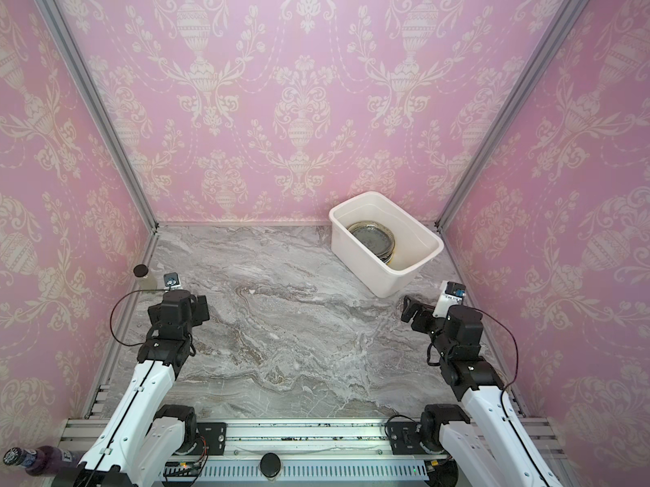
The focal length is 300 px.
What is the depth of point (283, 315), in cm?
98.1
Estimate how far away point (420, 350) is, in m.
0.905
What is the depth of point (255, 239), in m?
1.192
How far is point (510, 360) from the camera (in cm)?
91.1
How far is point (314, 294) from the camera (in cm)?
103.2
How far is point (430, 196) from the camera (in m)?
1.171
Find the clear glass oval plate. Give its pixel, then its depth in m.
(380, 240), 1.115 m
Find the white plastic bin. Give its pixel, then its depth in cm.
(414, 242), 101.1 cm
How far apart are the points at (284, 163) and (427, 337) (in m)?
0.736
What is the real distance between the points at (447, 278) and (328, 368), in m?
0.556
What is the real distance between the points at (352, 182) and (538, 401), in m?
0.851
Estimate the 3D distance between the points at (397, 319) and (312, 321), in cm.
27.5
